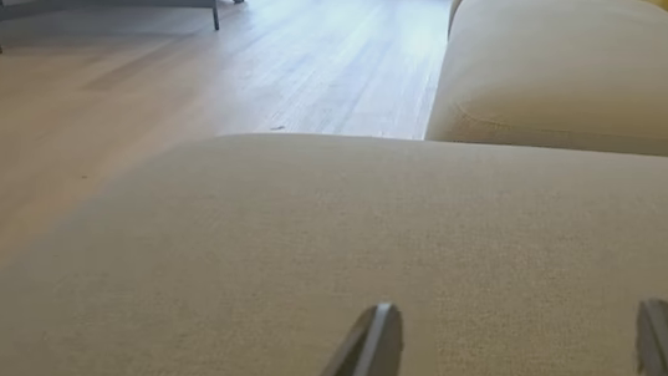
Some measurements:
please estimate depth for the surface at (132, 41)
Reply in plain English.
=> 2.369 meters or so.
Which is closest to the camera between the surface at (529, 84) and the surface at (386, 220)? Reply in plain English.
=> The surface at (386, 220), I think.
Tell me how far into the scene the surface at (281, 142) sits, measured from the camera. Reply in plain English.
=> Maybe 0.554 meters.
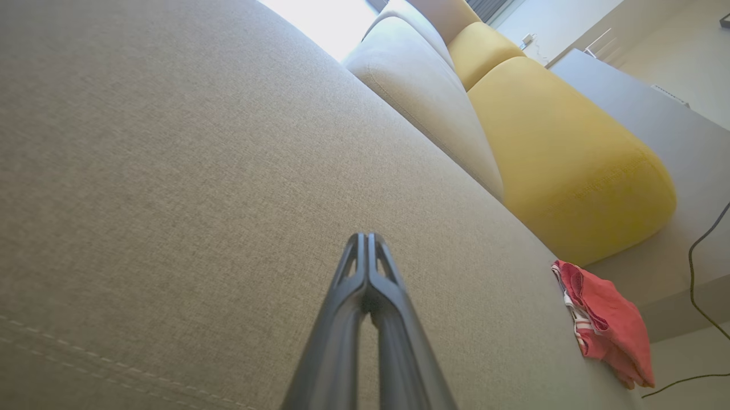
please estimate depth for the surface at (140, 98)
Reply in plain English.
=> 0.176 meters or so.
Which is closest to the camera between the surface at (459, 52) and the surface at (335, 201)? Reply in plain English.
=> The surface at (335, 201), I think.
Tell me how far into the scene the surface at (542, 305) sits, measured from the camera. Reply in plain English.
=> Maybe 0.384 meters.
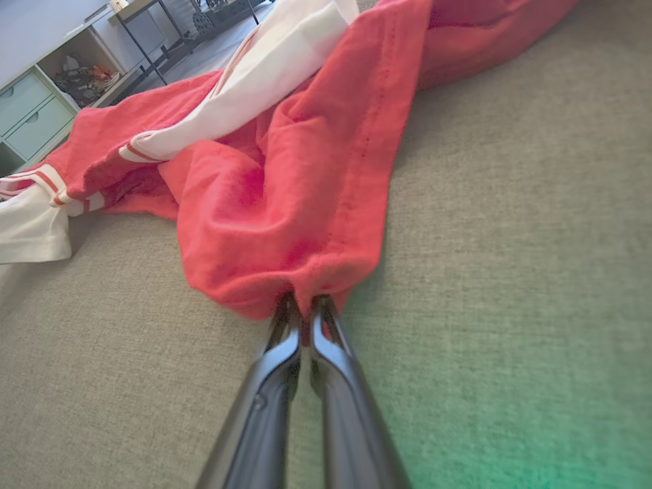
please estimate depth for the surface at (365, 315)
Reply in plain English.
=> 0.108 meters or so.
Which is closest to the camera between the surface at (64, 32) and the surface at (109, 422)? Reply in plain English.
=> The surface at (109, 422), I think.
Tell me how far into the scene the surface at (390, 123) sits, measured from the camera. Reply in plain English.
=> Maybe 0.136 meters.
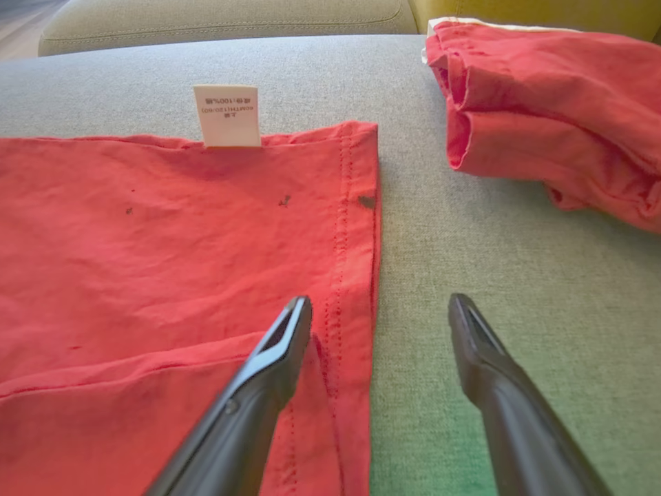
please estimate depth for the surface at (511, 293)
Reply in plain English.
=> 0.132 meters or so.
Which is closest to the camera between the surface at (128, 88) and the surface at (633, 65)? Reply in plain English.
=> The surface at (633, 65), I think.
Tell me how far into the scene the surface at (398, 477) sits, measured from the camera. Reply in plain English.
=> Maybe 0.101 meters.
